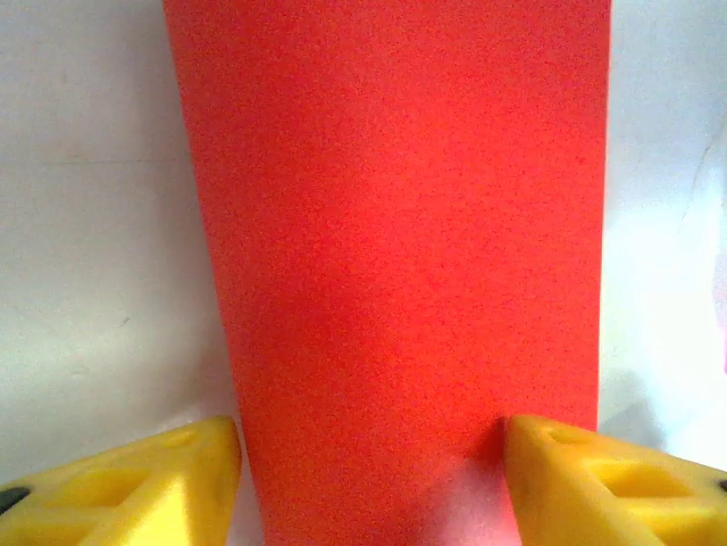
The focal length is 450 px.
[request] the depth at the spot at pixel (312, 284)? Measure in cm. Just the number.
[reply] 8.2
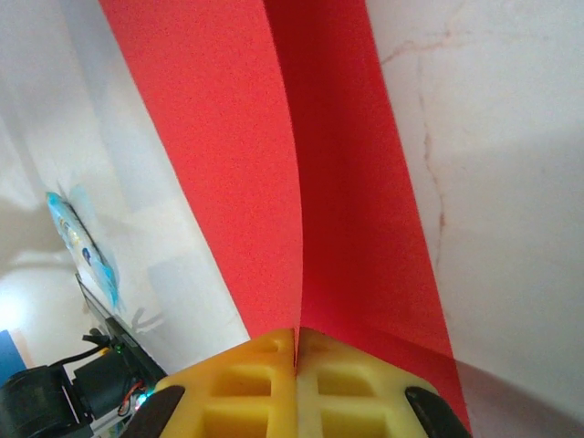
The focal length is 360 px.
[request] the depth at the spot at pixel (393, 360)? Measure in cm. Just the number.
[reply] 10.1
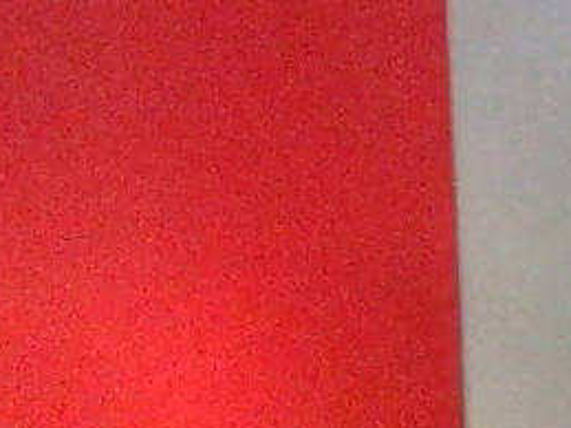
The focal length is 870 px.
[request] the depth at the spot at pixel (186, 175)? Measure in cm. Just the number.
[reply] 7.4
